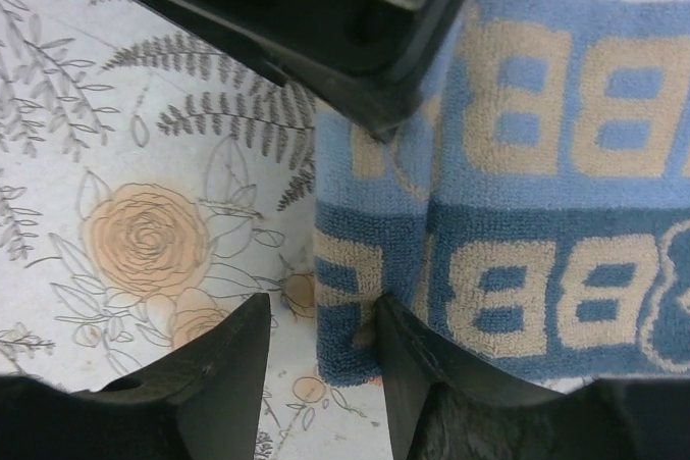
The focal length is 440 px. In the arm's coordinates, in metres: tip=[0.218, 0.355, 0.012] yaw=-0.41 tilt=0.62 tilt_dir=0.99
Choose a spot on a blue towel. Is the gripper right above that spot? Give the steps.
Blue towel: pixel (544, 216)
Going straight down, the gripper lands at: (322, 301)
Gap right in the picture ≈ 0.071 m
Gap up in the picture ≈ 0.029 m
Picture right, in the arm's axes = (cos(yaw), sin(yaw)) = (cos(-0.41), sin(-0.41)) = (0.917, -0.399)
Picture up, in the arm's axes = (-sin(yaw), cos(yaw)) = (0.399, 0.917)
Move = gap right · picture right + gap up · picture up = 0.071 · (0.917, -0.399) + 0.029 · (0.399, 0.917) = (0.077, -0.002) m
Target = tip + move = (0.218, 0.355) + (0.077, -0.002) = (0.295, 0.353) m
Distance to move = √(0.077² + (-0.002)²) = 0.077 m
Lined up (within 0.02 m)? 0.077 ≥ 0.02, so no
